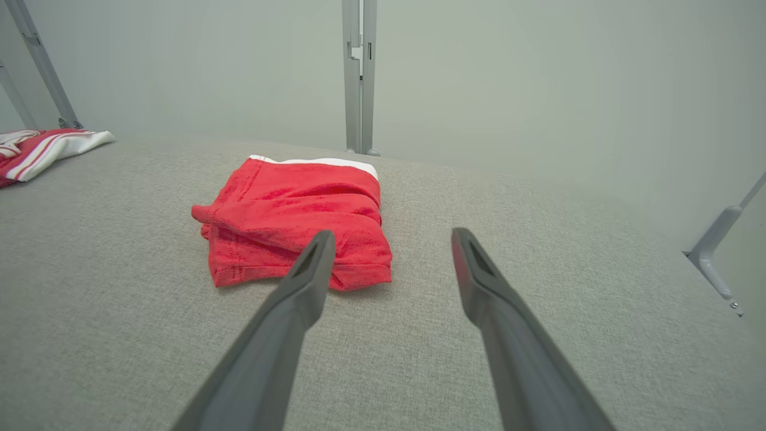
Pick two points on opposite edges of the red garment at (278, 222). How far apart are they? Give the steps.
True size ≈ 15.0 cm
Edges: (196, 220), (380, 225)
Size in pixels = √((380 - 196)² + (225 - 220)²) = 184 px
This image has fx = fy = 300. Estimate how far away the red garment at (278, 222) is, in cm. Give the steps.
Distance from the camera = focal length × true size / size in pixels = 300 × 15.0 / 184 = 24.5 cm
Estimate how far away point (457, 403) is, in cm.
18.7
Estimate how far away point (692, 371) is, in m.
0.211
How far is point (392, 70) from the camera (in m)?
0.709
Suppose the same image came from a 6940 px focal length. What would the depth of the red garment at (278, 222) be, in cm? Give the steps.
Distance from the camera = focal length × true size / size in pixels = 6940 × 15.0 / 184 = 565.8 cm
